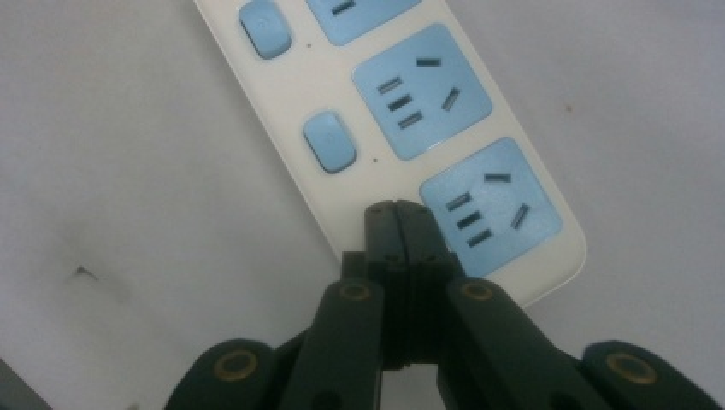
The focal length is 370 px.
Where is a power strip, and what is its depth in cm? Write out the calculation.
Pixel: (390, 123)
Edge pixels: (301, 188), (489, 77)
Span in the image = sqrt((489 - 301)^2 + (188 - 77)^2) = 218 px
Physical span: about 6.9 cm
Depth = focal length * physical span / span in the image = 370 * 6.9 / 218 = 11.7 cm
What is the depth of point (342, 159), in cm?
11.4
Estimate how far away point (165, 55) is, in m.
0.146
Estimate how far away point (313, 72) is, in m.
0.116
